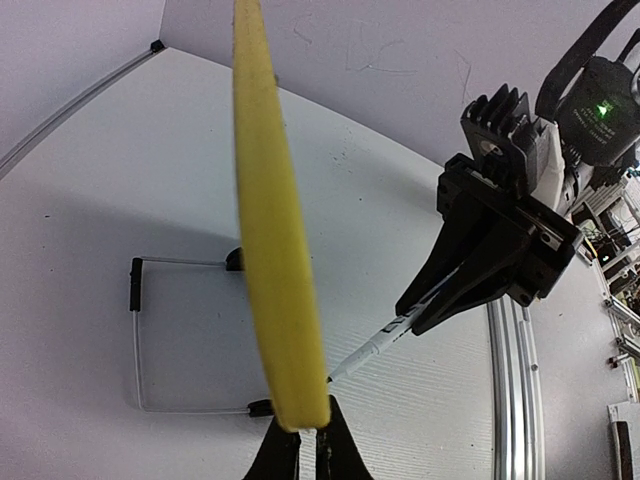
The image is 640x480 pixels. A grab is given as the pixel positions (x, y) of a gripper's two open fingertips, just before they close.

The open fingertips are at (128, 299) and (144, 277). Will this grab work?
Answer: No

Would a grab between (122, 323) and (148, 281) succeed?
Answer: No

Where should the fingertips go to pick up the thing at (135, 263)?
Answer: [[119, 285], [151, 287]]

